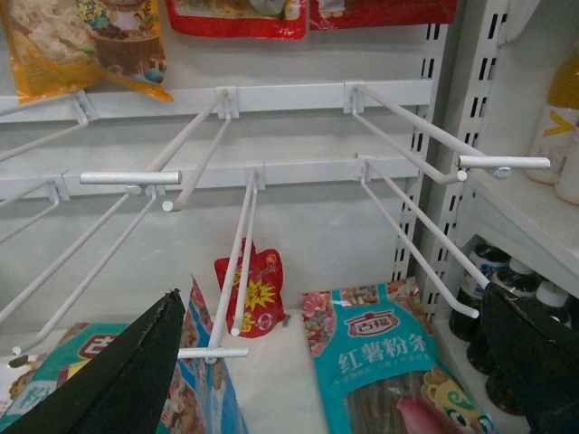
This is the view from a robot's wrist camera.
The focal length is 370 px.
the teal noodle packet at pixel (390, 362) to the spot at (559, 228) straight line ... 0.255 meters
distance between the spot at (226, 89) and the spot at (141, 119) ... 0.120 meters
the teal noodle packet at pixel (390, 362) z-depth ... 0.479 meters
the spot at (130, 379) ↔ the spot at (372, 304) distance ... 0.555 meters
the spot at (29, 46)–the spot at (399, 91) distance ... 0.399 meters
